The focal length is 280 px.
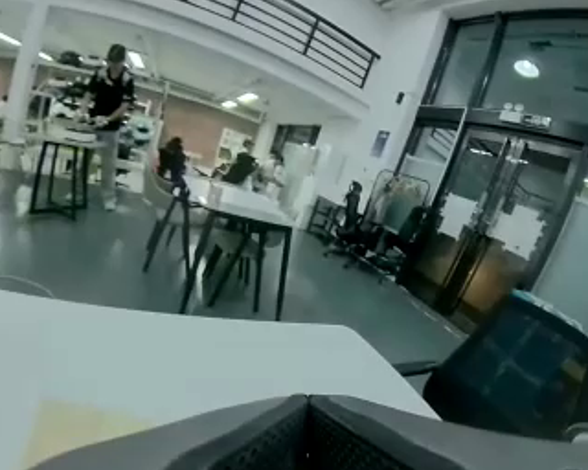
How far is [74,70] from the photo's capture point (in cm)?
306.1

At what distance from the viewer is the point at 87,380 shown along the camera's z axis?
294mm

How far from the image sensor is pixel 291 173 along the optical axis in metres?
6.004

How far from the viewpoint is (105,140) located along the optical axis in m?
2.756

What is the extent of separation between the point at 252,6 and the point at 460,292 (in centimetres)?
514.1

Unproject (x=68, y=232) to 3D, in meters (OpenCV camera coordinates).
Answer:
(-2.005, -0.058, 2.125)

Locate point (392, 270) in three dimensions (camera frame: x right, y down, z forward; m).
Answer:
(1.485, 0.532, 4.035)

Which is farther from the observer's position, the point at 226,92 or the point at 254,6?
the point at 226,92

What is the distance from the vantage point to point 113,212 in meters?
2.970

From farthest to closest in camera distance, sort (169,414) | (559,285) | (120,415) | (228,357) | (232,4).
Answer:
1. (232,4)
2. (559,285)
3. (228,357)
4. (169,414)
5. (120,415)

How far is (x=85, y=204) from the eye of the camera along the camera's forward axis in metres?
2.690

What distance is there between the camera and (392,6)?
438.6 centimetres

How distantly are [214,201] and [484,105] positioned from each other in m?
3.971

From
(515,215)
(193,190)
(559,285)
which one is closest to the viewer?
(193,190)

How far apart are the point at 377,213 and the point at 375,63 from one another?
3138mm

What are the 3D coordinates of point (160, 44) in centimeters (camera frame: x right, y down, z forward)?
(-232.0, -334.3, 417.4)

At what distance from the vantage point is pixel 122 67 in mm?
2517

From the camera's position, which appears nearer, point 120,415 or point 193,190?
point 120,415

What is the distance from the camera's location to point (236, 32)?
365.3cm

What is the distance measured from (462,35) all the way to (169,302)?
565.4cm

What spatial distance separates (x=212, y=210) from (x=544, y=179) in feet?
11.312

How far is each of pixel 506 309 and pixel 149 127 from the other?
468.8cm
